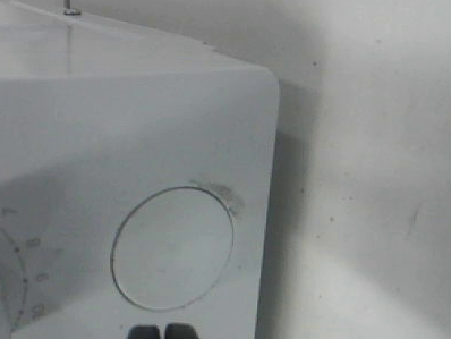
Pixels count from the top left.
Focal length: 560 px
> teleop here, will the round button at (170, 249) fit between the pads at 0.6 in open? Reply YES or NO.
NO.
